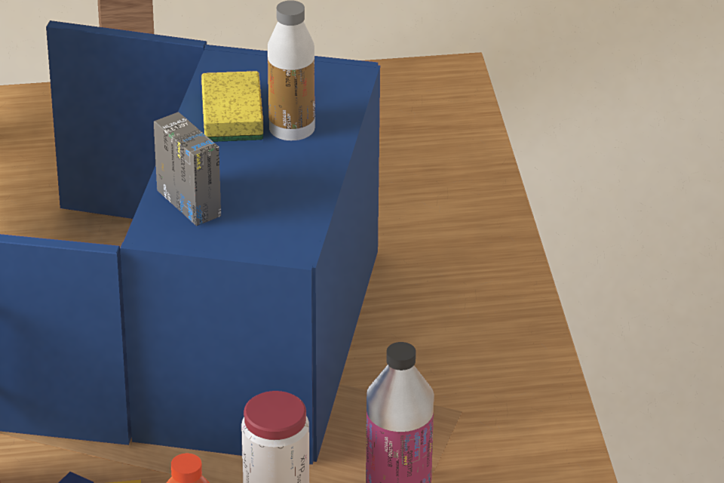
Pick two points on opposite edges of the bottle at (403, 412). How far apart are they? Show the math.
Physical size ≈ 6.8 cm
Edges: (366, 412), (432, 413)
Size in the image = √((432 − 366)² + (413 − 412)²) = 66 px
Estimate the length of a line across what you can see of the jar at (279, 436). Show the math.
Physical size ≈ 6.8 cm
Edges: (242, 436), (308, 436)
Size in the image = 308 − 242 = 66 px
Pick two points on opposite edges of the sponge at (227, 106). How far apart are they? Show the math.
Physical size ≈ 6.4 cm
Edges: (202, 107), (261, 105)
Size in the image = √((261 − 202)² + (107 − 105)²) = 59 px
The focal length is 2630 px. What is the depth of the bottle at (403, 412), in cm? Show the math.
Distance = focal length × physical size / size in the image = 2630 × 6.8 / 66 = 271.0 cm
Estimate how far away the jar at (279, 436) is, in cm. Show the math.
Distance = focal length × physical size / size in the image = 2630 × 6.8 / 66 = 271.0 cm
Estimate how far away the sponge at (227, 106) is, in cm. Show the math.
Distance = focal length × physical size / size in the image = 2630 × 6.4 / 59 = 285.3 cm
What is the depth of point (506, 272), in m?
3.100
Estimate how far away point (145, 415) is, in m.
2.826
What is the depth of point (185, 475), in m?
2.572
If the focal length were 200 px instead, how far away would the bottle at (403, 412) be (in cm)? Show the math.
Distance = focal length × physical size / size in the image = 200 × 6.8 / 66 = 20.6 cm
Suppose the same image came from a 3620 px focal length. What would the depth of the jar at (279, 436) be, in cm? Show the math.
Distance = focal length × physical size / size in the image = 3620 × 6.8 / 66 = 373.0 cm
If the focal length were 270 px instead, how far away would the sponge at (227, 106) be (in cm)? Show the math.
Distance = focal length × physical size / size in the image = 270 × 6.4 / 59 = 29.3 cm
